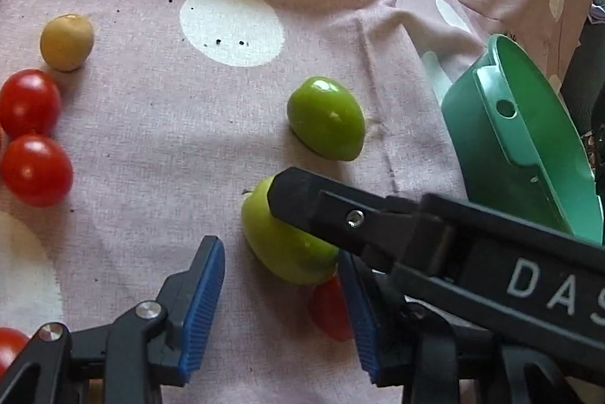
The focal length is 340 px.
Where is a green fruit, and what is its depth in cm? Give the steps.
Position in the image: (326, 119)
Endpoints: (298, 88), (360, 151)
Span in pixels = √((360 - 298)² + (151 - 88)²) = 88 px
Physical span ≈ 4.5 cm
Depth = focal length · physical span / span in pixels = 340 · 4.5 / 88 = 17.4 cm
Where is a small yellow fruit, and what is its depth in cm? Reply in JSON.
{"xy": [67, 39], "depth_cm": 11.9}
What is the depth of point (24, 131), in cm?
10.1
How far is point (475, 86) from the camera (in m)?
0.181
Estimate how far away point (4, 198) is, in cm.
10.0
